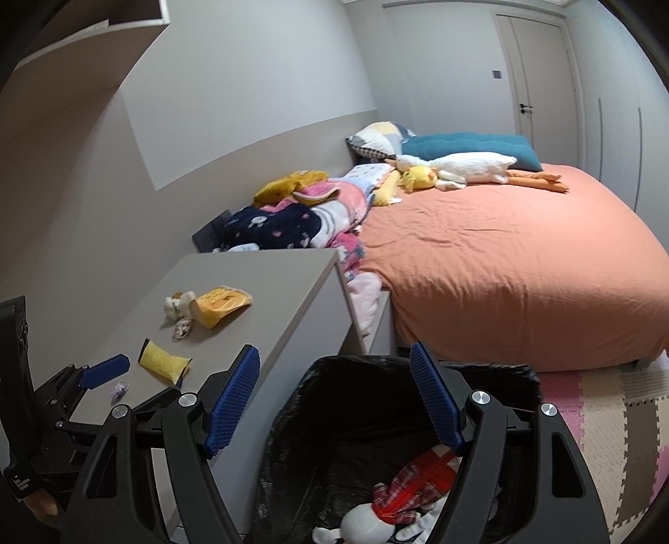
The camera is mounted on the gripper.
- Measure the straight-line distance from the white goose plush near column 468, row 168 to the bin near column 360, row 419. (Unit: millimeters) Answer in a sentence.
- The actual distance between the white goose plush near column 468, row 168 and the bin near column 360, row 419 is close to 1435 mm.
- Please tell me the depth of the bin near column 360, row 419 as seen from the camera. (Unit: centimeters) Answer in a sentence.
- The bin near column 360, row 419 is at a depth of 39.9 cm.
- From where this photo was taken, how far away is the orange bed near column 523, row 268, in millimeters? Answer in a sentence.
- Looking through the camera, the orange bed near column 523, row 268 is about 685 mm away.
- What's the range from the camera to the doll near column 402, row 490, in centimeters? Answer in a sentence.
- The estimated depth of the doll near column 402, row 490 from the camera is 30.1 cm.
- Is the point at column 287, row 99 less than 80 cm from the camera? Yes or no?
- no
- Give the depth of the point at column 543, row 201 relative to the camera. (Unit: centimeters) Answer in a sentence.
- The camera sees the point at column 543, row 201 at a depth of 93.7 cm.
